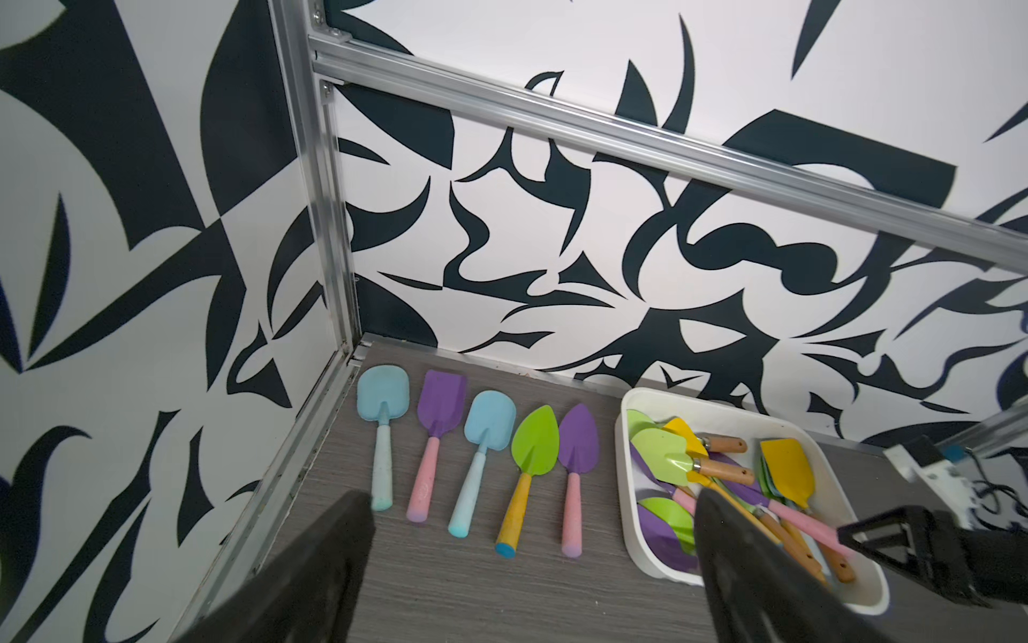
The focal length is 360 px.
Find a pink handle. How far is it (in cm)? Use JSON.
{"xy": [426, 472], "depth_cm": 47.4}
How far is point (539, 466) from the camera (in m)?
0.535
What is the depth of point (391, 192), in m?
0.483
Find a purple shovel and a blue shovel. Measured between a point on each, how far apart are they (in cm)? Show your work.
Purple shovel: at (444, 391), depth ~ 55.8 cm
Blue shovel: at (383, 384), depth ~ 53.5 cm
Gap in the image plane ~ 8.7 cm
Depth gap = 55.8 - 53.5 = 2.3 cm
Distance = sqrt(gap in the image plane**2 + depth gap**2) = sqrt(8.7**2 + 2.3**2) = 9.0 cm
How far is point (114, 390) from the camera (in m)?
0.276
